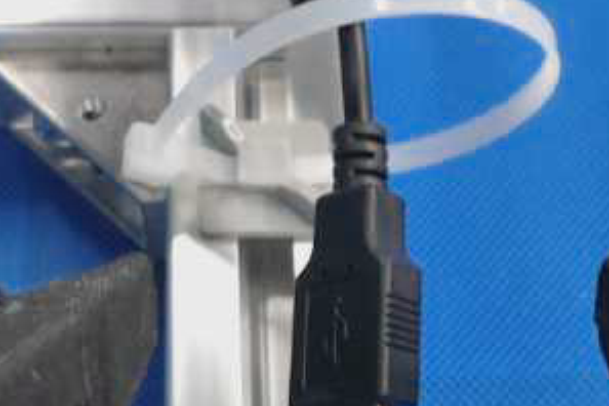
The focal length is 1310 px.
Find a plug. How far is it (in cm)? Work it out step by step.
Pixel: (361, 283)
Edge pixels: (293, 315), (418, 321)
Size in the image = √((418 − 293)² + (321 − 315)²) = 125 px
Actual size ≈ 1.6 cm
Depth = focal length × actual size / size in the image = 1310 × 1.6 / 125 = 16.8 cm
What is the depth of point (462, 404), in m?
0.222
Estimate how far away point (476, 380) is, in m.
0.224
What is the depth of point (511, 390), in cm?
22.4
